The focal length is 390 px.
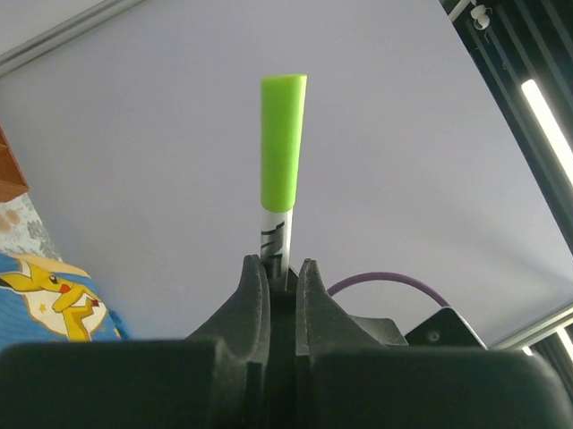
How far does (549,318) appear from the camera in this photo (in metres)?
0.809

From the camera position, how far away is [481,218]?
2.671ft

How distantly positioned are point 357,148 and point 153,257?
19.48 inches

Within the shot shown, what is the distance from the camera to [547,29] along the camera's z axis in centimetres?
203.7

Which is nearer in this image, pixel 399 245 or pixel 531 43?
pixel 399 245

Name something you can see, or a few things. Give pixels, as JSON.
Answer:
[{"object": "capped green marker", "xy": [282, 144]}]

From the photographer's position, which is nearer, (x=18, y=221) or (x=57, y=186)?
(x=18, y=221)

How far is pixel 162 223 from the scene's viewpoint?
2.717ft

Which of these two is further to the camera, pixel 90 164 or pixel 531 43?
pixel 531 43

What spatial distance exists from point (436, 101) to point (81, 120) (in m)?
0.761

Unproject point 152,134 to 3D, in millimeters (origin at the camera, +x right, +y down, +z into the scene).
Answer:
(-287, -172, 832)

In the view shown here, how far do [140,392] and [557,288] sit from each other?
99.5 centimetres

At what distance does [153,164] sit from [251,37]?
346 millimetres

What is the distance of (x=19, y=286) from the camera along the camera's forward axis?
0.578 m

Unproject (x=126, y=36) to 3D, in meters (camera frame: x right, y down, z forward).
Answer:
(-0.344, -0.385, 0.834)

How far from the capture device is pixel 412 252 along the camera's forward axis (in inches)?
32.22

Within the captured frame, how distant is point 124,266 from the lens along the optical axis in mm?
825

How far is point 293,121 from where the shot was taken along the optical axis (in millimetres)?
97
